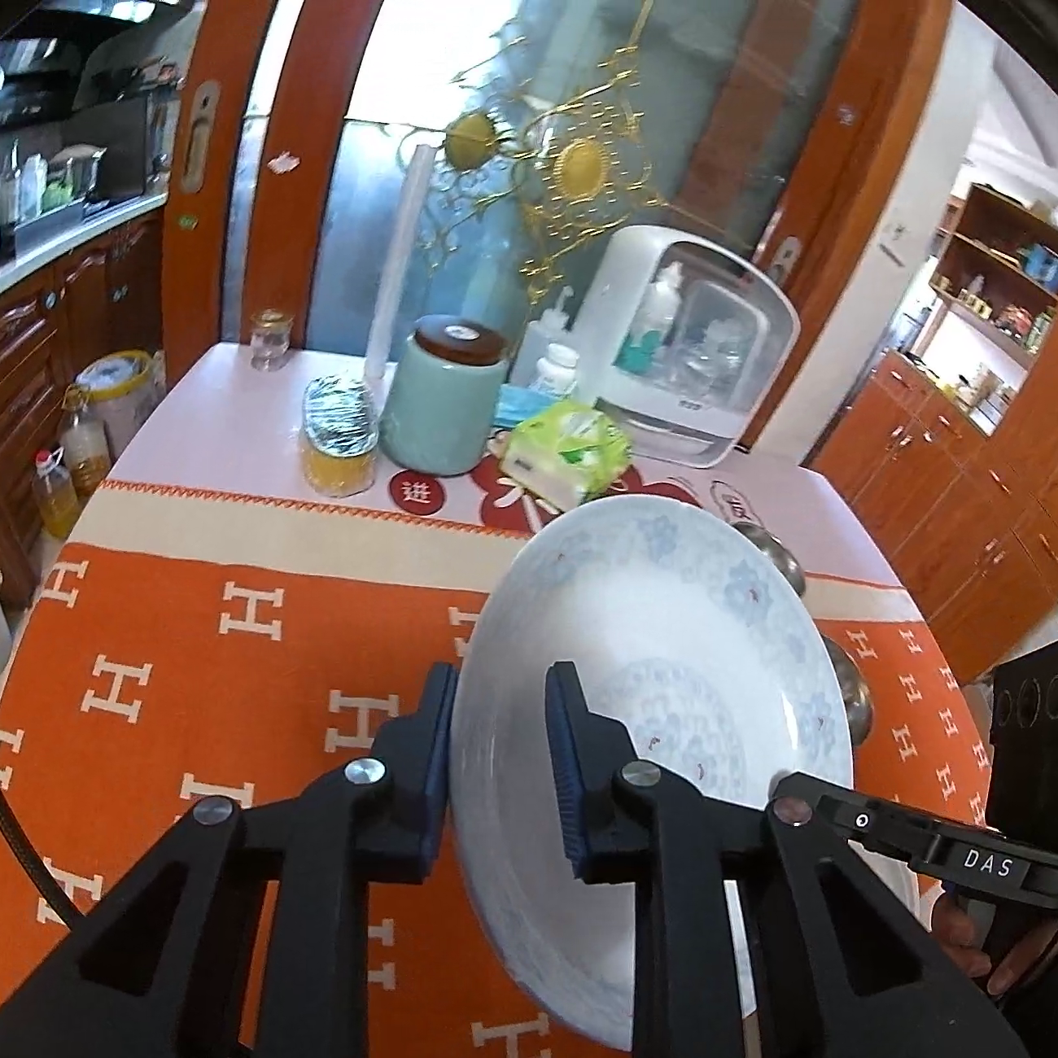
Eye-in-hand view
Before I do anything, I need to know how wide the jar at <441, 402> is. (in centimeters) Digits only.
9.9
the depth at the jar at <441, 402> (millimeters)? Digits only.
432
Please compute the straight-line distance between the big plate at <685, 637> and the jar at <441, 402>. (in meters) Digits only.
0.326
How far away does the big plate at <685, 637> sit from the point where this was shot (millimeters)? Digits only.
178
